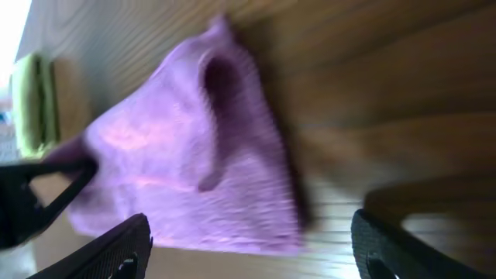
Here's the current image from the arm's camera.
> Which side of the image, right or left, is nearer to the green cloth at (33, 94)?
left
> After exchanging the two side halves of this picture, would the left half contain the part of the green cloth at (33, 94)?
no
